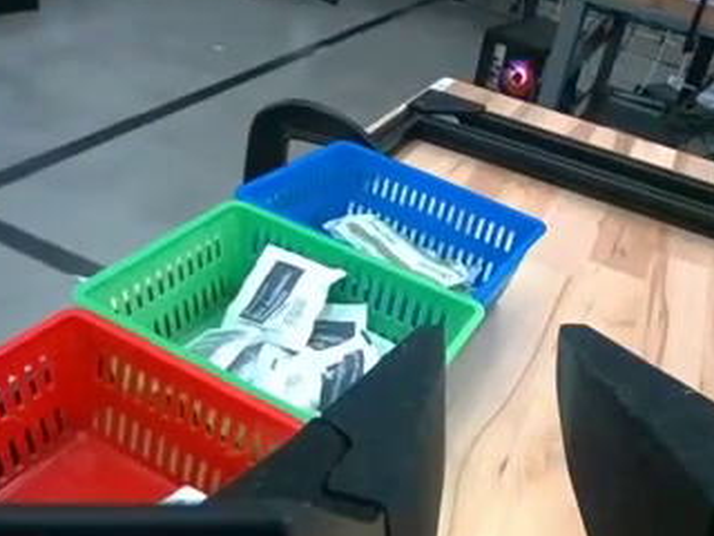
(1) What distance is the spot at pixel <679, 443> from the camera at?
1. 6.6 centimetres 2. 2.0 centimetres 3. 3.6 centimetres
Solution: 1
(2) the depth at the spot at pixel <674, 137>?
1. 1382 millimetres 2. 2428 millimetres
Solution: 2
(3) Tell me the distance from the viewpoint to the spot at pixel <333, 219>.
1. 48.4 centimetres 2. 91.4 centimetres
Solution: 1
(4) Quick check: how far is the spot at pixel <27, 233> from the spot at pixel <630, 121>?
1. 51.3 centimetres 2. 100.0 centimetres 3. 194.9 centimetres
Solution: 3
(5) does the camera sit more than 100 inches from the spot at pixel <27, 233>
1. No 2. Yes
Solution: 1
